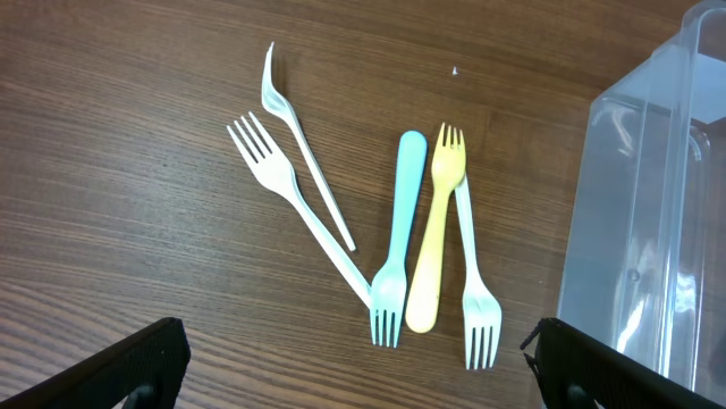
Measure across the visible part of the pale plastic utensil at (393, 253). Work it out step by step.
Real size ≈ 15.9 cm
Edges: (380, 344), (412, 131)
Apparent size = √((412 - 380)² + (344 - 131)²) = 215 px
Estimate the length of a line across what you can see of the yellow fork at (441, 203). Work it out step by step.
Real size ≈ 15.8 cm
Edges: (419, 332), (455, 128)
Apparent size = √((455 - 419)² + (332 - 128)²) = 207 px
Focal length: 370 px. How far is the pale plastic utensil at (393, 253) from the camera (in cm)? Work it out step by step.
Distance = focal length × real size / apparent size = 370 × 15.9 / 215 = 27.4 cm
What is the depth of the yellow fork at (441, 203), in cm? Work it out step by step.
Distance = focal length × real size / apparent size = 370 × 15.8 / 207 = 28.2 cm
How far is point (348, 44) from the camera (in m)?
0.304
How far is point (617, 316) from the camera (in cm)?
22.5
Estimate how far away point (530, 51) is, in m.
0.322
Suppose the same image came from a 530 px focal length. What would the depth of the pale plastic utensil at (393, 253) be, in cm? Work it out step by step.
Distance = focal length × real size / apparent size = 530 × 15.9 / 215 = 39.2 cm
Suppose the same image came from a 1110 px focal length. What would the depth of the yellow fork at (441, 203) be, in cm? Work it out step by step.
Distance = focal length × real size / apparent size = 1110 × 15.8 / 207 = 84.7 cm
